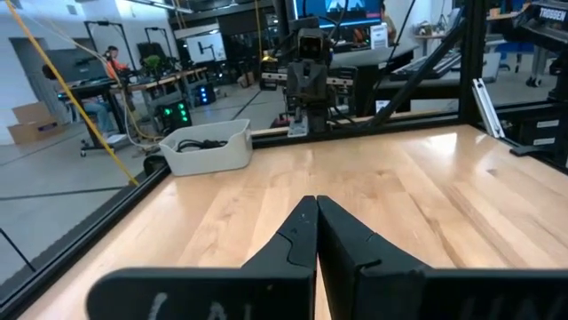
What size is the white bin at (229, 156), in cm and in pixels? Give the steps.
True size ≈ 19.4 cm
Opposite edges: (163, 154), (251, 142)
Size in the image = √((251 − 163)² + (154 − 142)²) = 89 px
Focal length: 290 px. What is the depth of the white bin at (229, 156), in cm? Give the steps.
Distance = focal length × true size ÷ size in the image = 290 × 19.4 ÷ 89 = 63.2 cm
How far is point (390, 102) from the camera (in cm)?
69.6
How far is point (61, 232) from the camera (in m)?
2.164
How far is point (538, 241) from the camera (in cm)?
31.2
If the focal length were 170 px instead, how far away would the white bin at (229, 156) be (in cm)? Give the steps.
Distance = focal length × true size ÷ size in the image = 170 × 19.4 ÷ 89 = 37.1 cm
